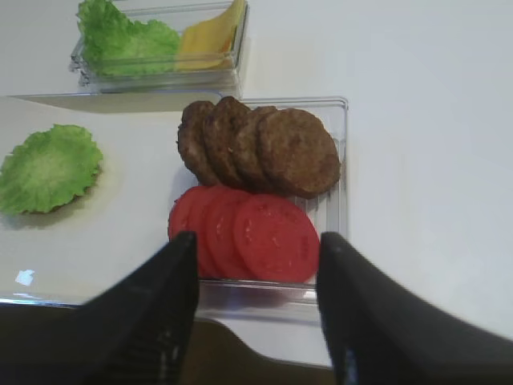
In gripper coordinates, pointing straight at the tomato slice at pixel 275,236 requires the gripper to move down.
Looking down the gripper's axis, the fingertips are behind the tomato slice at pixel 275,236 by 19 cm.
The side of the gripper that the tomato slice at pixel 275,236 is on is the right.
